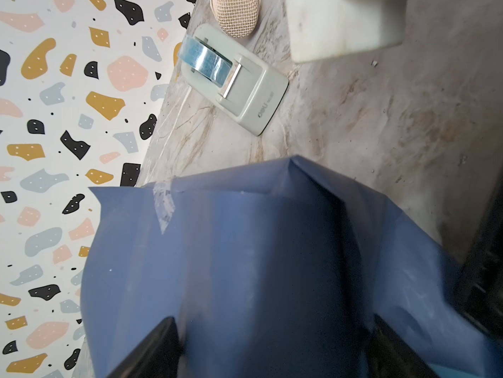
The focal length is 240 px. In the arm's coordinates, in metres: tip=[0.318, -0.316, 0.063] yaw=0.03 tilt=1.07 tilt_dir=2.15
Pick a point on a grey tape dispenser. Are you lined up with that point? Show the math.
Grey tape dispenser: pixel (238, 66)
Going straight down, the gripper lands at: (336, 324)
Offset right in the image ≈ -0.034 m
Offset up in the image ≈ 0.161 m
Image right, in the arm's axes = (cos(yaw), sin(yaw)) = (cos(0.03), sin(0.03)) = (1.000, 0.030)
Image up, in the arm's axes = (-sin(yaw), cos(yaw)) = (-0.030, 1.000)
Move = offset right · image right + offset up · image up = -0.034 · (1.000, 0.030) + 0.161 · (-0.030, 1.000) = (-0.039, 0.160) m
New position = tip + move = (0.318, -0.316) + (-0.039, 0.160) = (0.279, -0.156) m
Length of the move = √((-0.039)² + 0.160²) = 0.165 m
Lined up (within 0.02 m)? 0.165 ≥ 0.02, so no
